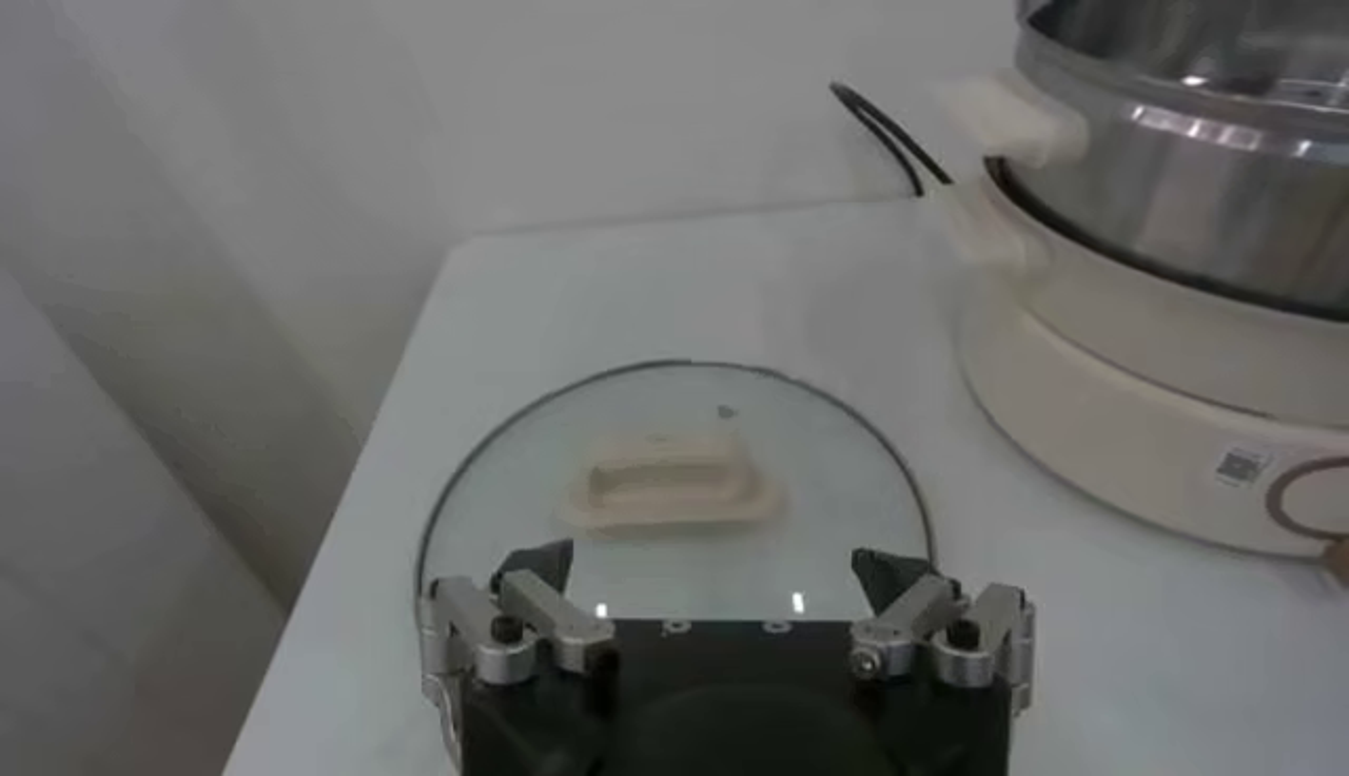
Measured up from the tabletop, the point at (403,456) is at 0 centimeters.
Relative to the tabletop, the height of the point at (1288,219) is 18 centimeters.
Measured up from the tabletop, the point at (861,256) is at 0 centimeters.
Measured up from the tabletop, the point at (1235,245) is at 17 centimeters.
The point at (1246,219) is 18 centimeters above the tabletop.
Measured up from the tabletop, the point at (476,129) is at 10 centimeters.
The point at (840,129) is 7 centimeters above the tabletop.
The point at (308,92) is 14 centimeters above the tabletop.
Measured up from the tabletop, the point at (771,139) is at 7 centimeters.
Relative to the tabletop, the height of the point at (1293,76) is 16 centimeters.
